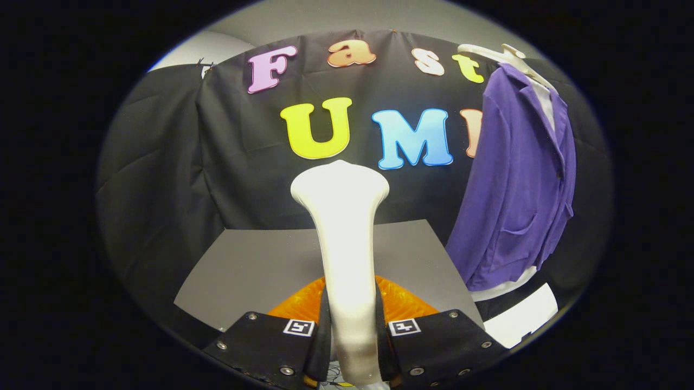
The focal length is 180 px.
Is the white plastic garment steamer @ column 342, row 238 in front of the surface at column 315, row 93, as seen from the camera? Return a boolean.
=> true
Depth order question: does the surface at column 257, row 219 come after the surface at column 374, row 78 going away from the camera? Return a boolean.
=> true
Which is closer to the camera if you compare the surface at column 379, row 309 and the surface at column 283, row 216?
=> the surface at column 379, row 309
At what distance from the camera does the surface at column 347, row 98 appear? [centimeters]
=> about 65.4 cm
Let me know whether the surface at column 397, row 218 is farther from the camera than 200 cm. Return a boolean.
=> false
